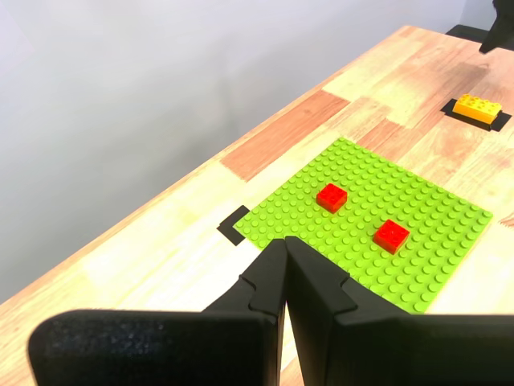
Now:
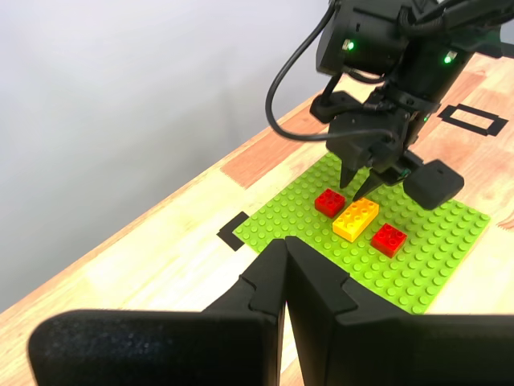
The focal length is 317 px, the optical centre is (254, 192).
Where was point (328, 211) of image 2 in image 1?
[330, 206]
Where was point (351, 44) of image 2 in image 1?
moved
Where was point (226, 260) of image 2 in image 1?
[226, 254]
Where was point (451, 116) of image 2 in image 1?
[454, 110]
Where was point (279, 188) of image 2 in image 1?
[281, 182]
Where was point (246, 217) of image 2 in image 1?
[247, 211]
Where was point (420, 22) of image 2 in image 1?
moved
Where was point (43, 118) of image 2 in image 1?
[37, 106]
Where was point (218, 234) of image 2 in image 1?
[218, 228]
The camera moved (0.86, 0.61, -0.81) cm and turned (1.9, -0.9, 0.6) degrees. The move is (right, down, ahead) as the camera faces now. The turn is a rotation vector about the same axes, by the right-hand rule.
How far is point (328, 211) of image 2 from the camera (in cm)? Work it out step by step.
Match in image 1: (330, 206)
Lens distortion: small
Corrected for the turn = (330, 206) rotated by (-1.9, 0.9, -0.6) degrees = (336, 216)
Disparity in x = 336 - 328 = 8 px, too small to triangulate
Estimated depth ≈ 45.6 cm
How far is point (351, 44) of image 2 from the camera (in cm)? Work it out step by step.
Match in image 1: it moved, so can't triangulate
Estimated depth ≈ 29.1 cm
